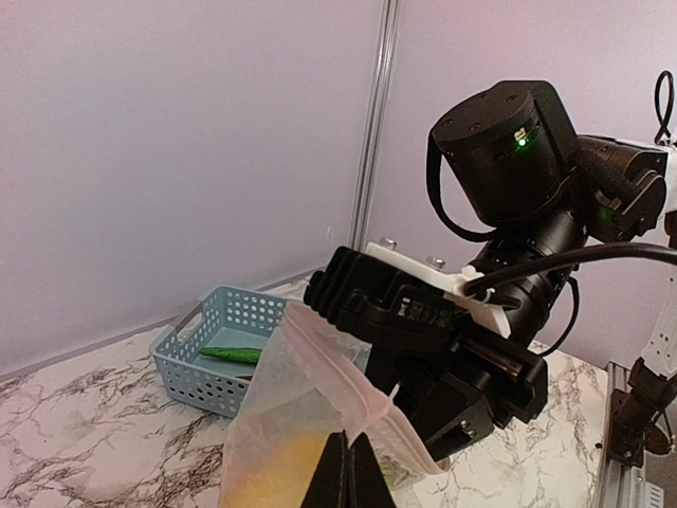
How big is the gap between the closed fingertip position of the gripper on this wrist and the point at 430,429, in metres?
0.073

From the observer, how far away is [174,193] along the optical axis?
55.3 cm

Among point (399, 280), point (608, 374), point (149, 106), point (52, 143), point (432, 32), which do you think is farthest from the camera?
point (432, 32)

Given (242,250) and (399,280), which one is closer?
(399,280)

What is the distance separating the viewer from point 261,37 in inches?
22.18

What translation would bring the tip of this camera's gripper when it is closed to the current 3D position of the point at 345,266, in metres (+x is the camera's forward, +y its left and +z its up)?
(0.020, 0.001, 0.052)

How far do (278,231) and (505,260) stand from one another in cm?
64.2

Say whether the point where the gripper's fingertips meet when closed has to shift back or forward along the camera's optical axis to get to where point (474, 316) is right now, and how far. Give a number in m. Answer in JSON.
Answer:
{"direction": "forward", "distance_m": 0.071}

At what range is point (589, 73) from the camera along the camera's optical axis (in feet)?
1.754

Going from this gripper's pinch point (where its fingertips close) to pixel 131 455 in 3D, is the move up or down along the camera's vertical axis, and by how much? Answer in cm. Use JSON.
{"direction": "down", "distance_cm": 17.5}

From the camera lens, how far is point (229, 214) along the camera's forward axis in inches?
25.92

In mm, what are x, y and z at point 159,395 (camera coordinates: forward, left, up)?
(425, 256, -185)

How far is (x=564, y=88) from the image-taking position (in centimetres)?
58.1

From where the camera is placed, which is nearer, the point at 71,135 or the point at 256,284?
the point at 71,135

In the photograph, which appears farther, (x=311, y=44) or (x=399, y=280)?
(x=311, y=44)

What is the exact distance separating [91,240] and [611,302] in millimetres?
981

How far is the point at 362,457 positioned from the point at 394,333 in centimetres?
4.5

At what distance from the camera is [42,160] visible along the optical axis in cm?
36.3

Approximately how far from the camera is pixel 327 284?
4.65 inches

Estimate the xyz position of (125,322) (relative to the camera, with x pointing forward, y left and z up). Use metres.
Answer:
(0.548, 0.390, -0.108)

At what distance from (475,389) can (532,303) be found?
0.060m

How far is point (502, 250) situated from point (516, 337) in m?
0.049

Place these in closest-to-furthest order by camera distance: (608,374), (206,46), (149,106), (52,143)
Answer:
(52,143) < (149,106) < (206,46) < (608,374)

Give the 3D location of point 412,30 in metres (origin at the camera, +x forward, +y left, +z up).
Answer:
(0.762, -0.170, 0.582)

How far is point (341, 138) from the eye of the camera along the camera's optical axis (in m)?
0.827

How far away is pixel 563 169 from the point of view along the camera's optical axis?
16.8 cm

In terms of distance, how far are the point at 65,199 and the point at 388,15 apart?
834 mm
